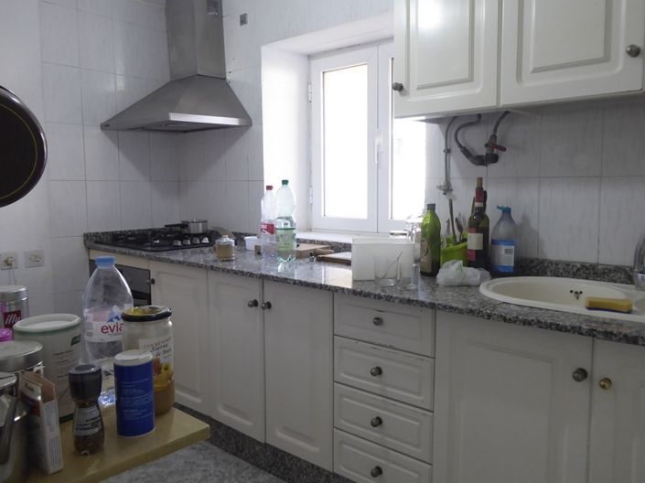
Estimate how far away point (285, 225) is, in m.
2.398
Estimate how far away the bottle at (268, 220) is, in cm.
265.0
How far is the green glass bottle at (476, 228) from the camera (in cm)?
197.4
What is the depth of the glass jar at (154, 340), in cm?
105.0
